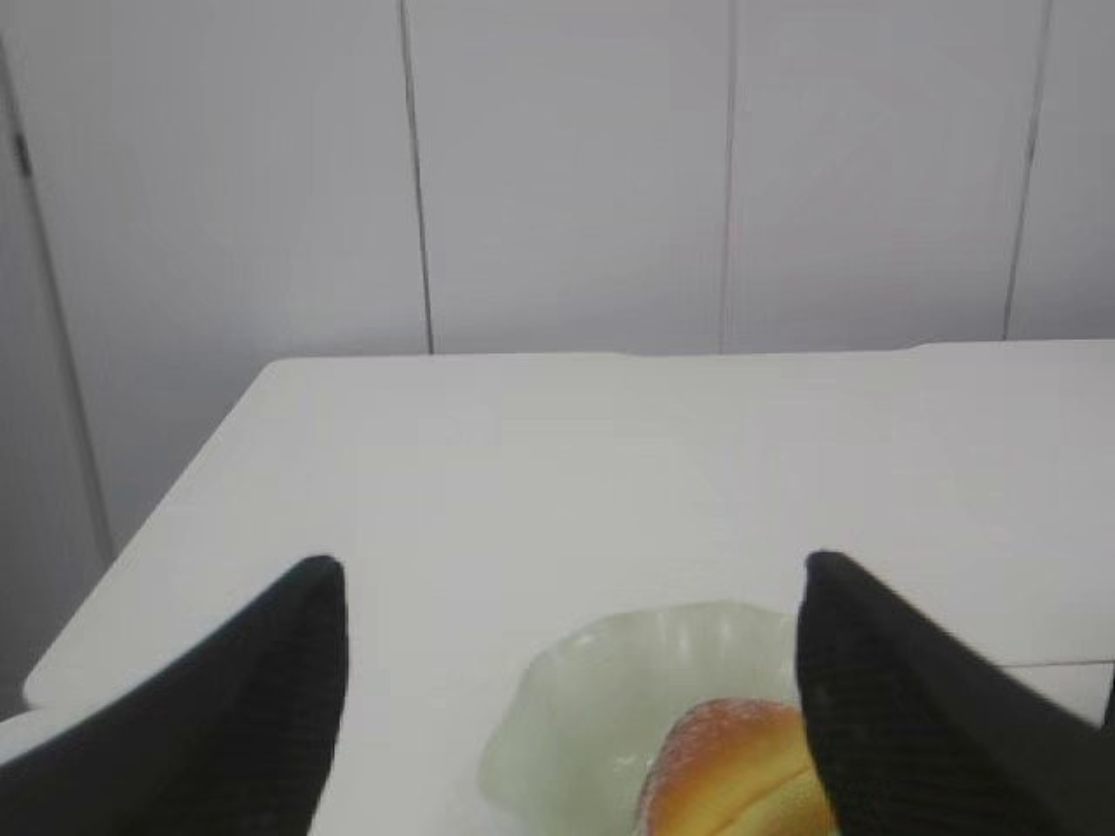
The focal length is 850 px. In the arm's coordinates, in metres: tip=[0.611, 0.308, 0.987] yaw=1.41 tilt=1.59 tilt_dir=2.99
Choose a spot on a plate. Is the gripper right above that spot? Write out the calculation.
Plate: at (575, 714)
Going straight down, the gripper lands: below the picture
Offset right in the picture: about 0.012 m
Offset up in the picture: about 0.221 m
Picture right, in the arm's axes = (cos(yaw), sin(yaw)) = (cos(1.41), sin(1.41)) = (0.160, 0.987)
Picture up, in the arm's axes = (-sin(yaw), cos(yaw)) = (-0.987, 0.160)
Move = offset right * picture right + offset up * picture up = 0.012 * (0.160, 0.987) + 0.221 * (-0.987, 0.160) = (-0.216, 0.047) m
Goal = tip + move = (0.611, 0.308) + (-0.216, 0.047) = (0.395, 0.355) m
Distance to move = sqrt((-0.216)^2 + 0.047^2) = 0.221 m
Lined up (within 0.02 m)? 0.221 >= 0.02, so no
